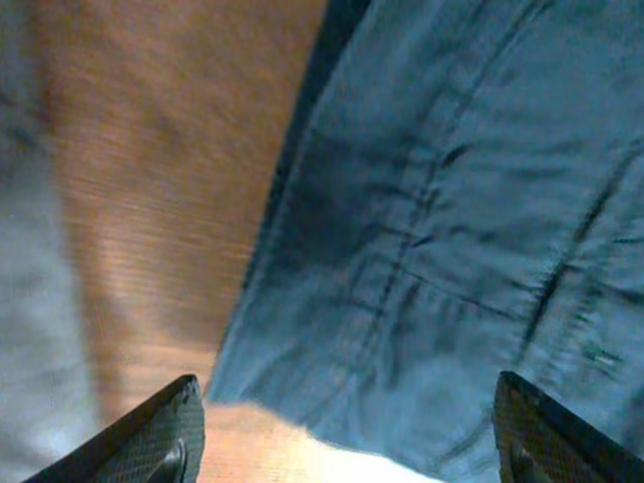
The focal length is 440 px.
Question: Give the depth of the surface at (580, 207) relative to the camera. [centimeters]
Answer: Looks like 18.1 cm.

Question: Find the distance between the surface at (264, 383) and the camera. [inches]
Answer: Maybe 6.6 in.

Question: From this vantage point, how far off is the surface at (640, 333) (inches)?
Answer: That's 7.7 in.

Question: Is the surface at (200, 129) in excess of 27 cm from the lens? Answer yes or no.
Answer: No.

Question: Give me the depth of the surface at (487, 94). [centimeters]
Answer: That's 16.4 cm.

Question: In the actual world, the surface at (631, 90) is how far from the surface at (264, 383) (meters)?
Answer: ~0.195 m

